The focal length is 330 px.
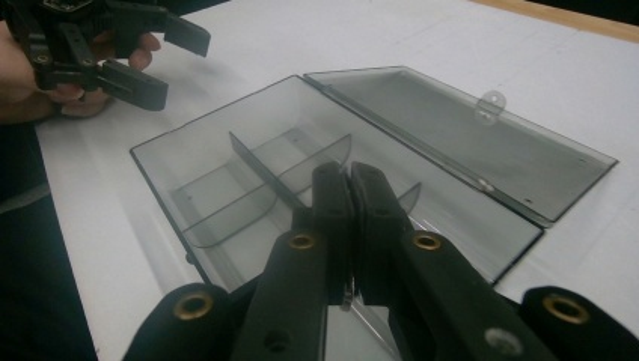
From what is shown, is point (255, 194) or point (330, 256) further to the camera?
point (255, 194)

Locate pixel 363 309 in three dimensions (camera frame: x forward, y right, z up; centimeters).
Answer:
(16.2, 2.2, -6.4)

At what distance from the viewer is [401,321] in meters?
0.07

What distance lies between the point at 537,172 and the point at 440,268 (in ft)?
0.65

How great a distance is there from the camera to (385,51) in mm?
343

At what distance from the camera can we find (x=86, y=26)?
236mm

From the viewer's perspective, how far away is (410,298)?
65 mm

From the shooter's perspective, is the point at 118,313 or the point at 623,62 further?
the point at 623,62

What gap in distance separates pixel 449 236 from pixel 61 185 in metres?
0.27

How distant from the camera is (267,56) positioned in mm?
351

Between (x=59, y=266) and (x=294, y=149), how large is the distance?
0.698 feet

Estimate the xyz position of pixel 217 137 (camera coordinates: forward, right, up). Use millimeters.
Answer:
(230, -71, 30)

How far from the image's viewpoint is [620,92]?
10.63 inches

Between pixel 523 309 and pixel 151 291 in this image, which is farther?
pixel 151 291

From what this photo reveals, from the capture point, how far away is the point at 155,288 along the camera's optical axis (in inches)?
7.01

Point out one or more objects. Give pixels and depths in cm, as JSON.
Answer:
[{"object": "divided tray", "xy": [162, 161], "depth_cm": 21.3}, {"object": "lid", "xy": [452, 128], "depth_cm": 25.3}]

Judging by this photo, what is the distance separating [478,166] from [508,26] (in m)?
0.24

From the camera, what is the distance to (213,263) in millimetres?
185
